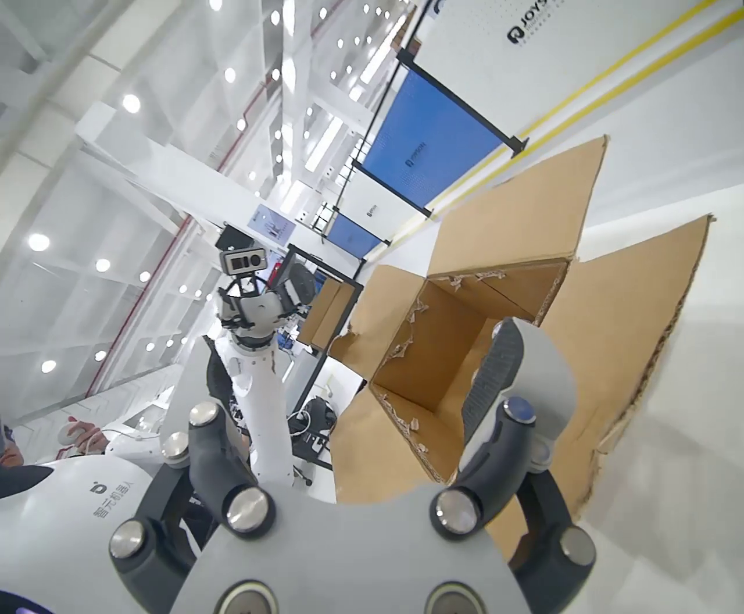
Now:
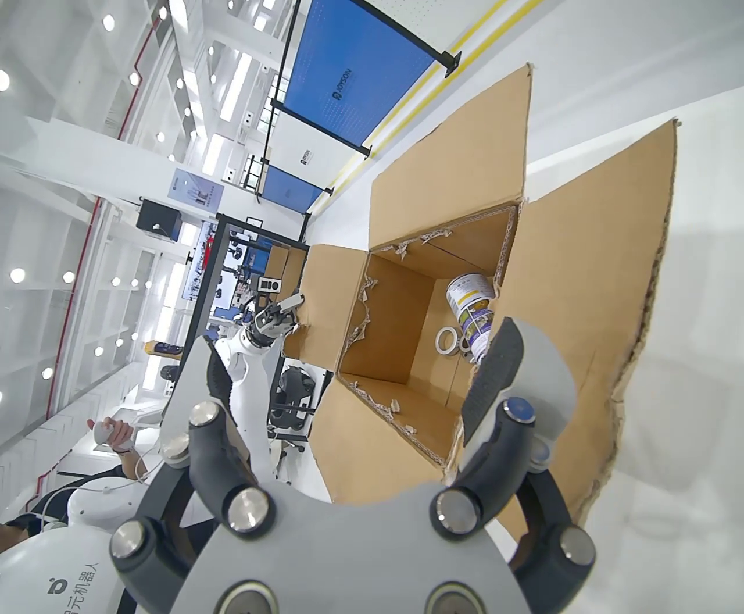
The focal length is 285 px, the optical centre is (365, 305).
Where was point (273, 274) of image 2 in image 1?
[322, 302]
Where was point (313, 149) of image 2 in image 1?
[380, 205]
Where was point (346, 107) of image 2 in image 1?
[415, 174]
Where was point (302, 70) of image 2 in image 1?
[383, 138]
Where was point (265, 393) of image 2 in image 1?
[295, 401]
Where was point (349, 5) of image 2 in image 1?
[432, 91]
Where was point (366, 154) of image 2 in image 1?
[427, 216]
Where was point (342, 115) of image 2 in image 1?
[411, 180]
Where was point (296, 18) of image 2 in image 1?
[387, 93]
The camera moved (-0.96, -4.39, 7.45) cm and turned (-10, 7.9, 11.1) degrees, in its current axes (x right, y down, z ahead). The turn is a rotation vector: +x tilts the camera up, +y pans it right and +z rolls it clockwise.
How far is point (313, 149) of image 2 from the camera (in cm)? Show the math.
Same point in image 1: (380, 205)
Lens distortion: small
Without the rotation = (380, 205) rotated by (10, -7.9, -11.1) degrees = (314, 147)
Parallax in y = 147 − 149 = -2 px, too small to triangulate
Estimated depth ≈ 348.8 cm
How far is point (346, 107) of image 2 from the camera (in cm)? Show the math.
Same point in image 1: (415, 174)
Lens distortion: too large to triangulate
Estimated depth ≈ 261.4 cm
